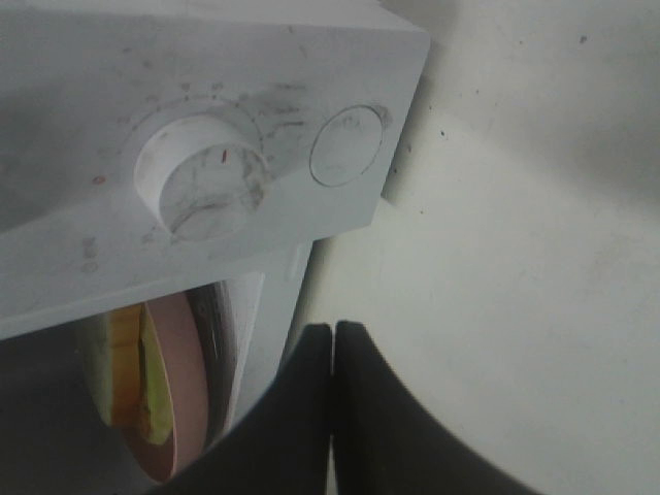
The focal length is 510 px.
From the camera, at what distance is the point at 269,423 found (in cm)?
7.6

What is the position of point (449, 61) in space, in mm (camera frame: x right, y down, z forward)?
(49, -68, 212)

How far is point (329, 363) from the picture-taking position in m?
0.101

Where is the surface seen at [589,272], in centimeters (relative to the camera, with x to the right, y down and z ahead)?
(9.2, 1.6, 18.4)

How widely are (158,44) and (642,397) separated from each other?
7.46 inches

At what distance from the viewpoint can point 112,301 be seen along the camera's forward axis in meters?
0.176

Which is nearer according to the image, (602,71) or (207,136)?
(207,136)

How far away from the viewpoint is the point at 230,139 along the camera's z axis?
0.147 meters

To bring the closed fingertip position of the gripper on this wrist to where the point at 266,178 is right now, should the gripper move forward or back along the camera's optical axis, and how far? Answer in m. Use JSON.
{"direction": "forward", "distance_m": 0.040}

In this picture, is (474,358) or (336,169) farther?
(474,358)

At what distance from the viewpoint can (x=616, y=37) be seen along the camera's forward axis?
162 millimetres

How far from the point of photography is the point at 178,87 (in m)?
0.143

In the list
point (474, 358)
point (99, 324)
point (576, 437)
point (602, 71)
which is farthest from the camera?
point (99, 324)

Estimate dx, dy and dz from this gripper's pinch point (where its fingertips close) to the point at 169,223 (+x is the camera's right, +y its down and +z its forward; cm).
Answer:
(-4.7, -3.3, 2.9)

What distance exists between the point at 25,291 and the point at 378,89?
0.440ft

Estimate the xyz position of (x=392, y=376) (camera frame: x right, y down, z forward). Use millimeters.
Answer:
(11, 27, 92)

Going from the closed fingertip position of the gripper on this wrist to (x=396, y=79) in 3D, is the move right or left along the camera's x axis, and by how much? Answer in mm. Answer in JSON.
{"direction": "right", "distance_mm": 25}

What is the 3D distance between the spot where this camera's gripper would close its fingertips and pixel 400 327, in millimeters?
152

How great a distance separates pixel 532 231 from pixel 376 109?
75 millimetres

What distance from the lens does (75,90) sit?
12.8cm

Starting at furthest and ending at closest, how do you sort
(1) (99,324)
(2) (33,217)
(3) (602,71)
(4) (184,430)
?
(1) (99,324), (4) (184,430), (3) (602,71), (2) (33,217)

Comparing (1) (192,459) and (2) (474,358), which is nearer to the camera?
(2) (474,358)

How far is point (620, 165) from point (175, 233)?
0.467 feet

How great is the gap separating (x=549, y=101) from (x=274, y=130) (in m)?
0.097

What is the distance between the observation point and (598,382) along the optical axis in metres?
0.189

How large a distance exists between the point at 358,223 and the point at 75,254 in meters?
0.120

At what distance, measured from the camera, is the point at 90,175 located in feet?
0.470
